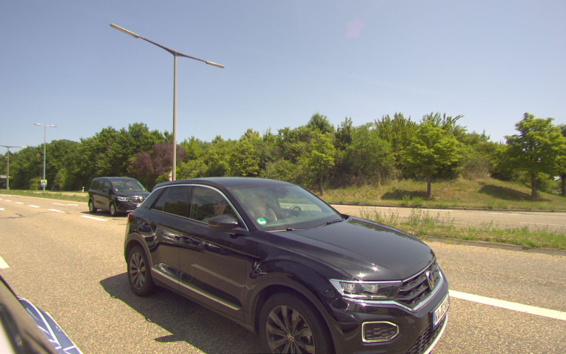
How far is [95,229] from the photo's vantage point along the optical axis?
9.53 m

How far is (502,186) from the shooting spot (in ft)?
90.4

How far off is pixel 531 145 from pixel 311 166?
18891mm

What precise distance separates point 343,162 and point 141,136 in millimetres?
42636

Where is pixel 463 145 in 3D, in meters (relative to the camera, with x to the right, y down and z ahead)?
(17.46, -2.78, 27.74)

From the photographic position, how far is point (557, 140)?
23461mm

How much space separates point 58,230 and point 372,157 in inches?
997

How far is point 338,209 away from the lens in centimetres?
356

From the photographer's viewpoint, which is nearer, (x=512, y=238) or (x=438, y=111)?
(x=512, y=238)

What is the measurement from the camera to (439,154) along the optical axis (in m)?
23.8

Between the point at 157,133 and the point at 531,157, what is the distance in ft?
164

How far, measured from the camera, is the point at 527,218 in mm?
11468

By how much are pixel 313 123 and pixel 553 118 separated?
2407cm

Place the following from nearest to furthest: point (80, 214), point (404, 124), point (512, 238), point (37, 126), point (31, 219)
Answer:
1. point (512, 238)
2. point (31, 219)
3. point (80, 214)
4. point (404, 124)
5. point (37, 126)

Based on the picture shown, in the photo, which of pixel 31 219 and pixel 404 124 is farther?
pixel 404 124

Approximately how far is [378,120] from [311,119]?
35.8 feet

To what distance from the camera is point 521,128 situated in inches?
1005

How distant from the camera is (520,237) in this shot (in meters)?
6.71

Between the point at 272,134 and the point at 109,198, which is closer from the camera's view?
the point at 109,198

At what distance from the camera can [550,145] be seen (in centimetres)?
2338

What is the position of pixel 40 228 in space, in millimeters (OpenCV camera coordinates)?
(-8184, 1751, 10099)

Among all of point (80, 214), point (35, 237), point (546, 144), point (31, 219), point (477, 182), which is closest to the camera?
point (35, 237)

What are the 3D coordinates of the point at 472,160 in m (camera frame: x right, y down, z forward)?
(20.48, -1.63, 31.03)
